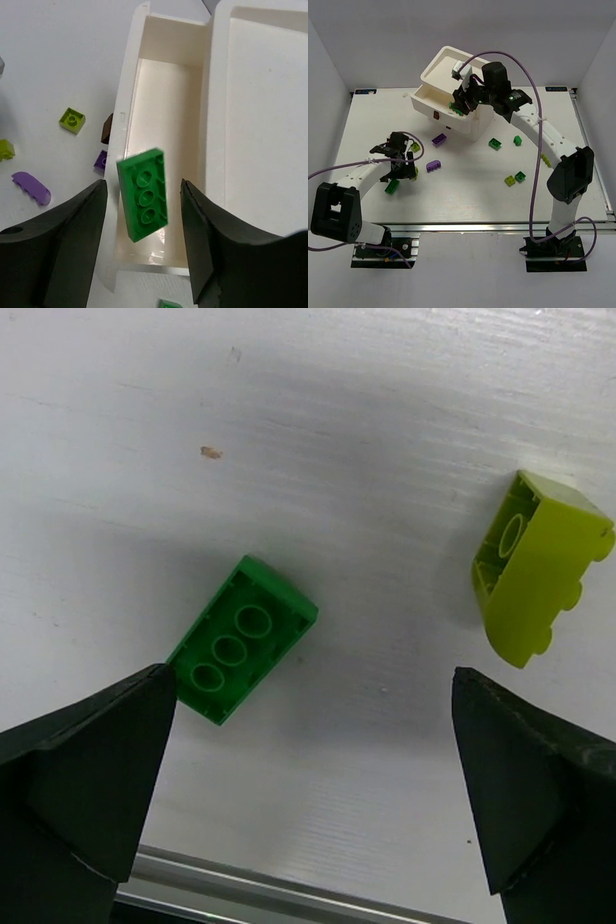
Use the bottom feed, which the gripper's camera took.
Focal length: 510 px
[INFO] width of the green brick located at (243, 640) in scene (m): 0.03
